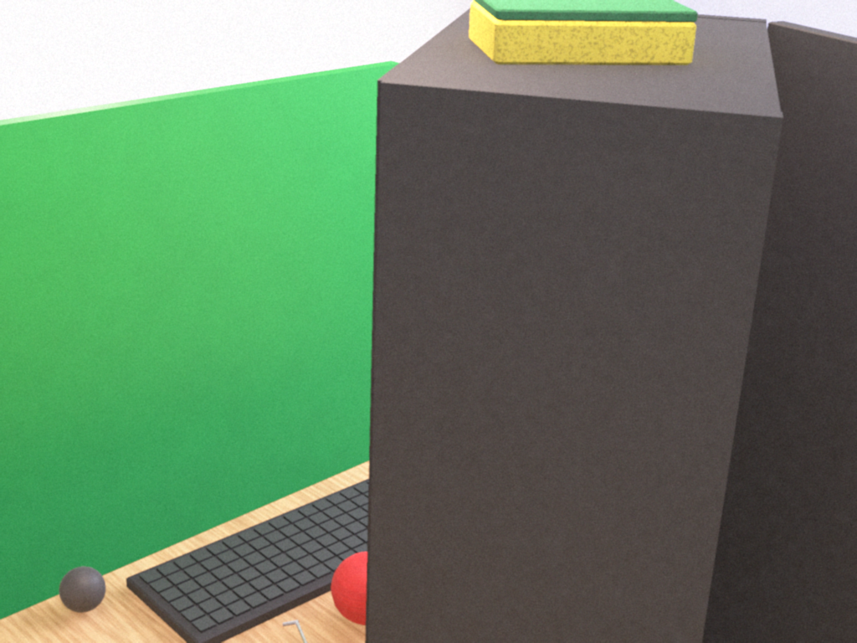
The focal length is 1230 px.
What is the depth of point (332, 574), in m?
1.21
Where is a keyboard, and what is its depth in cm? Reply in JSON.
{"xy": [257, 568], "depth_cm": 120.9}
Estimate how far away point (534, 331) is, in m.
0.65
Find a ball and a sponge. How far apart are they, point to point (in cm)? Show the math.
Ball: pixel (82, 589), depth ≈ 113.9 cm
Sponge: pixel (584, 32), depth ≈ 66.5 cm
Gap across the image ≈ 57.4 cm
Depth gap = 113.9 - 66.5 = 47.4 cm
Straight-line distance = √(gap across the image² + depth gap²) = √(57.4² + 47.4²) = 74.4 cm
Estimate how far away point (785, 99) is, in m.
0.83
